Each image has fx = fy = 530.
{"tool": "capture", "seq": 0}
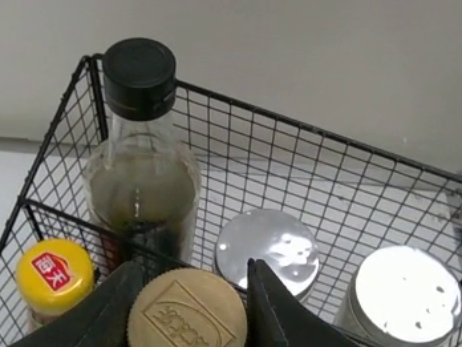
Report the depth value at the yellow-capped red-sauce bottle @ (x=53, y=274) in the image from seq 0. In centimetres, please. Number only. 22.0
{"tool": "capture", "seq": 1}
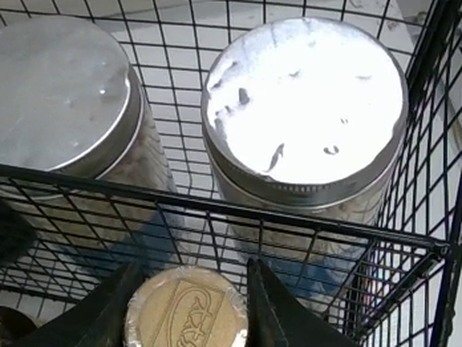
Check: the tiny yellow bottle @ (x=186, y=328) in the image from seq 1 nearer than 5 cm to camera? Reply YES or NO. NO
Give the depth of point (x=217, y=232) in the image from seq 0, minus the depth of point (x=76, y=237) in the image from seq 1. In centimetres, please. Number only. 32.1
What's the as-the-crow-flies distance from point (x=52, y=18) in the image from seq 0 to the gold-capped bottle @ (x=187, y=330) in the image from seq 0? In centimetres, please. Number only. 40.7
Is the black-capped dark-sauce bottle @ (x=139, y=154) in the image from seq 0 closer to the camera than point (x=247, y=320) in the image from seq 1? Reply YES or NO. NO
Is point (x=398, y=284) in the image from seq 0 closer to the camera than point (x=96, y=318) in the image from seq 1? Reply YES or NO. NO
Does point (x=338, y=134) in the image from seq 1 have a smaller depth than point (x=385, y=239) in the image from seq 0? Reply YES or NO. YES
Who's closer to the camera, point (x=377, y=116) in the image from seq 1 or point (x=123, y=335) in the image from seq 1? point (x=123, y=335) in the image from seq 1
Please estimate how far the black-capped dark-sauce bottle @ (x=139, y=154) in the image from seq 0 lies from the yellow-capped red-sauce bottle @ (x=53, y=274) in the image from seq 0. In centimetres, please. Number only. 6.9
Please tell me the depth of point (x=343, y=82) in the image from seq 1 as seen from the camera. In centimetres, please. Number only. 15.2
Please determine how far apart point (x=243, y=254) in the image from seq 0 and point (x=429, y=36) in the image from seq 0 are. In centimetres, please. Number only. 28.5
